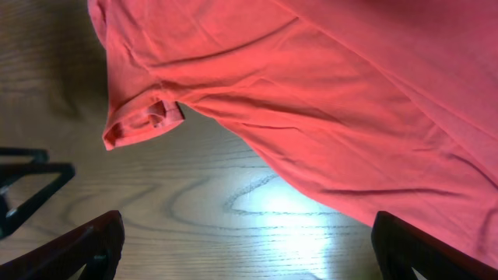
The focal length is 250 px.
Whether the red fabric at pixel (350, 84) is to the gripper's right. yes
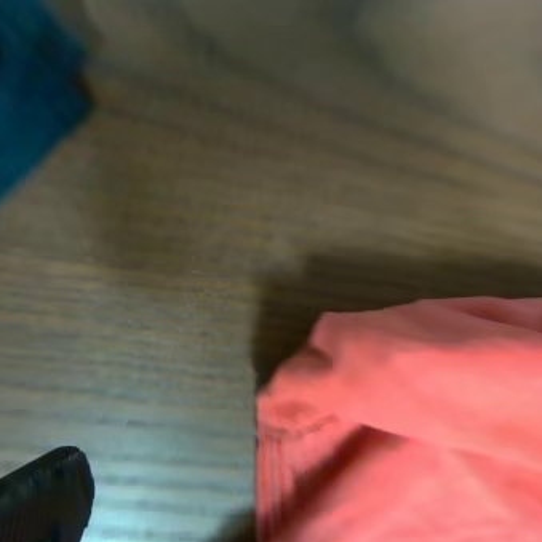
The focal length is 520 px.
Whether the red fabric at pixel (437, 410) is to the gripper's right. yes
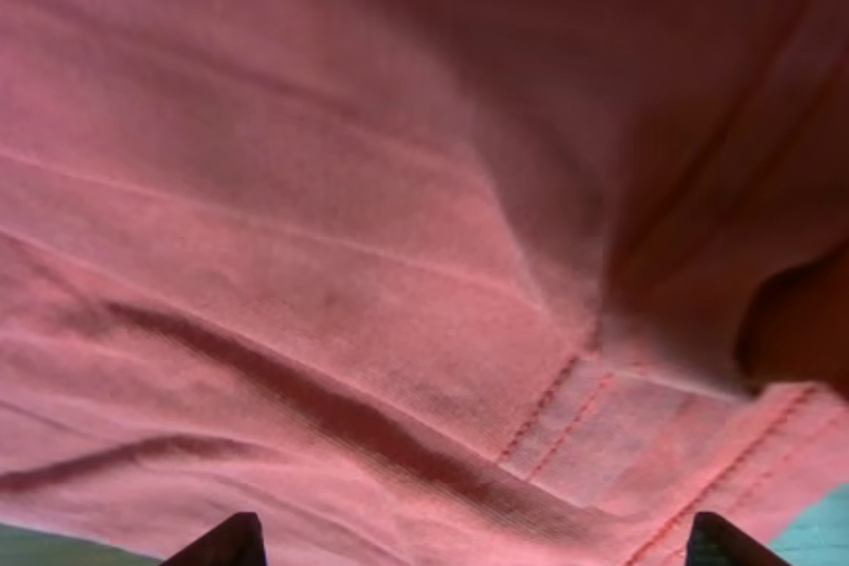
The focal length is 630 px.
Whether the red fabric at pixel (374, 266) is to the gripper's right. no
